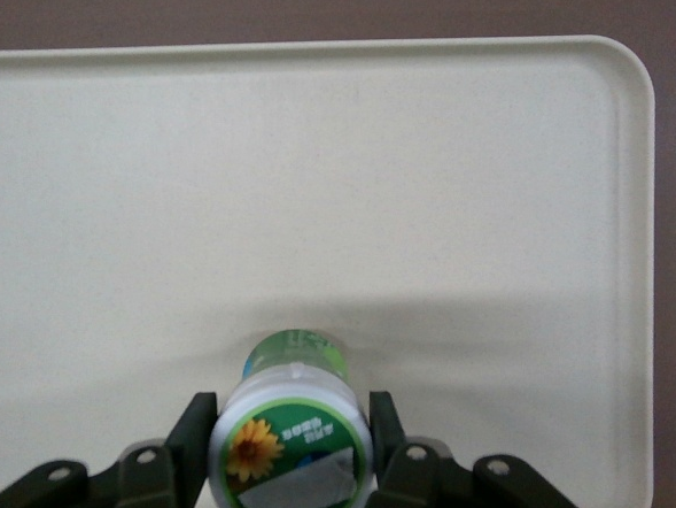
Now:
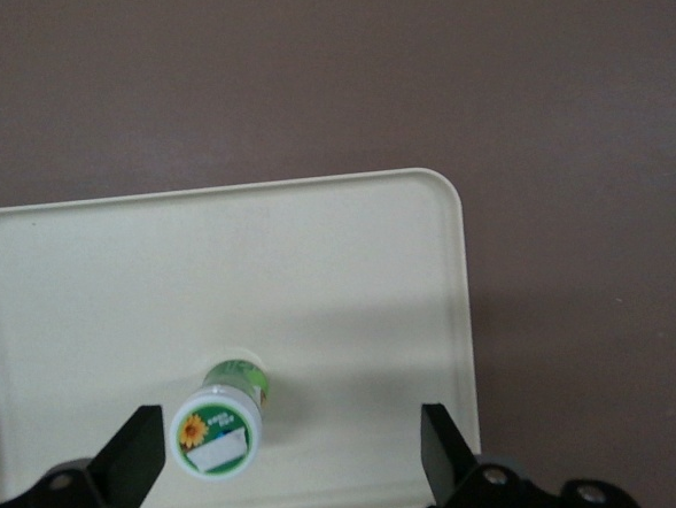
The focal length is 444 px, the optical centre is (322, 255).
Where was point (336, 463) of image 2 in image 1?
hidden
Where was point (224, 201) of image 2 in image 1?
[292, 73]
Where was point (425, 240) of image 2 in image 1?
[586, 153]
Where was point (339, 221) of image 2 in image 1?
[462, 115]
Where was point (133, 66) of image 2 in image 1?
out of view
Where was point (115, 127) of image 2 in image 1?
out of view
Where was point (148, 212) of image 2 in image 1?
[175, 82]
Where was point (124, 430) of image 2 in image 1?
on the gripper
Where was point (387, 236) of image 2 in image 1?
[531, 143]
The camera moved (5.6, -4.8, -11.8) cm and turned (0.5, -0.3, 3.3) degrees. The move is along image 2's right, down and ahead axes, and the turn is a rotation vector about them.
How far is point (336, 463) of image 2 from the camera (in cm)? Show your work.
In image 1: hidden, so can't triangulate
Depth by eye ≈ 35.6 cm
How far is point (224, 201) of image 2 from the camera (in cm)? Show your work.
In image 1: (292, 73)
Lens distortion: small
Without the rotation = (292, 73) rotated by (-0.5, 0.3, -3.3) degrees = (284, 80)
Shift in y = 80 − 201 = -121 px
Pixels from centre = 80 − 255 = -175 px
Depth = (focal length × move down − pixels from centre × move ahead) / shift = (444 × (-4.8) − (-175) × (-11.8)) / (-121) = (-2131.2 − 2065) / (-121) = -4196.2 / (-121) = 34.7 cm
